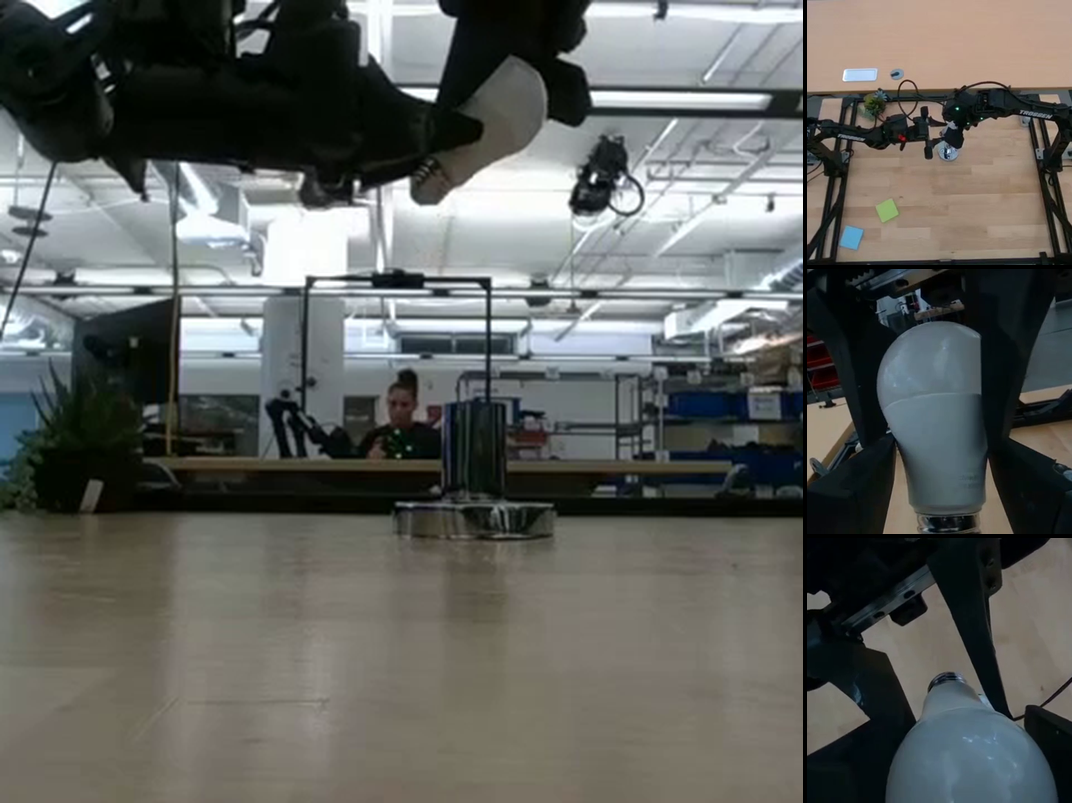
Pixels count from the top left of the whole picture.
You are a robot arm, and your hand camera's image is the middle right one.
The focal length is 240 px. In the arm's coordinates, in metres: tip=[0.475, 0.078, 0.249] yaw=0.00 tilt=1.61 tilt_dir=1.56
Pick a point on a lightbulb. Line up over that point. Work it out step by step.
Lightbulb: at (931, 416)
Where the gripper would land: (944, 444)
Error right in the image: about -0.002 m
Error up in the image: about -0.019 m, ignoring height (the point only appears above the landing spot because of the viewpoint)
Image right, in the arm's axes = (cos(yaw), sin(yaw)) = (cos(0.00), sin(0.00)) = (1.000, 0.000)
Image up, in the arm's axes = (-sin(yaw), cos(yaw)) = (0.000, 1.000)
Move = error right * image right + error up * image up = -0.002 * (1.000, 0.000) + (-0.019) * (0.000, 1.000) = (-0.002, -0.019) m
Target = tip + move = (0.475, 0.078) + (-0.002, -0.019) = (0.473, 0.059) m
Distance to move = sqrt((-0.002)^2 + (-0.019)^2) = 0.019 m
Lined up before moving (within 0.02 m)? 0.019 < 0.02, so yes
